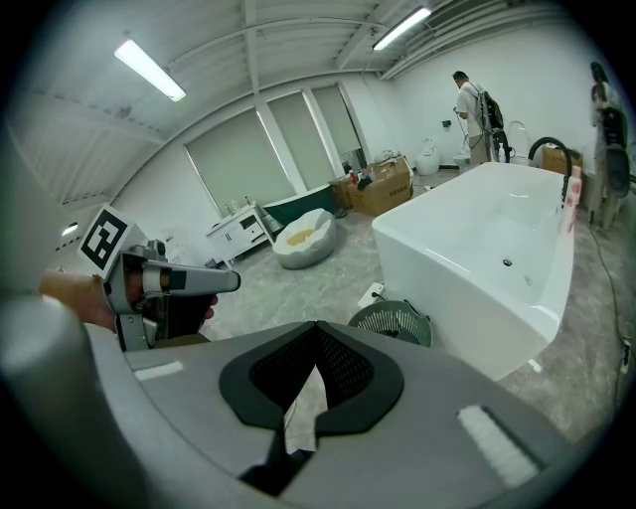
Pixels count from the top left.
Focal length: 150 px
### Estimate the camera's range to point (332, 189).
2.58 m

### Check whether the distance from the camera to point (341, 228) exceeds 0.9 m.
yes

### Which is farther out, point (380, 299) or point (375, 117)?
point (375, 117)

### What's the depth to point (303, 138)?
2.59 m

